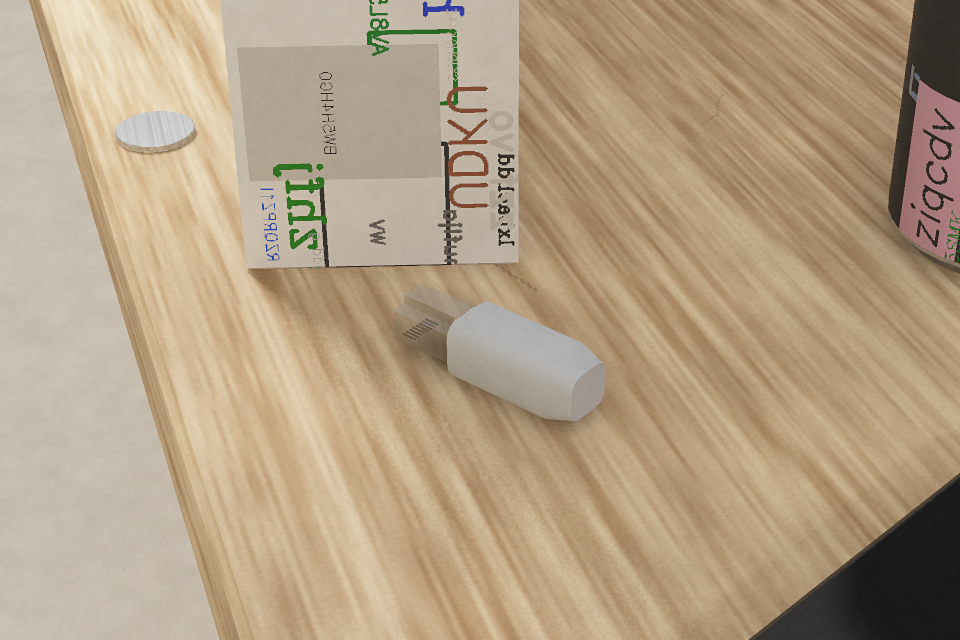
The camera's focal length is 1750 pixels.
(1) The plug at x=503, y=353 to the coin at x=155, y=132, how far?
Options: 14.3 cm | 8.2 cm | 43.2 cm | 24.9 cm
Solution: 14.3 cm
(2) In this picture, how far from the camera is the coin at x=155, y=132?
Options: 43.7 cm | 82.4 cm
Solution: 43.7 cm
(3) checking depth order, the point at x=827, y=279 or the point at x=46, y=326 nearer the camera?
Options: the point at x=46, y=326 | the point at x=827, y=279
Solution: the point at x=827, y=279
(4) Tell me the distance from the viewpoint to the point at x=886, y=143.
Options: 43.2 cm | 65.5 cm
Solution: 43.2 cm
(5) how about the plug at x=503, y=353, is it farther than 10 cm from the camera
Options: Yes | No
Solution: Yes
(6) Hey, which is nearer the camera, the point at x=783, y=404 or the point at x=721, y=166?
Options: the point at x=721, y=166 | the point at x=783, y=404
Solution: the point at x=783, y=404
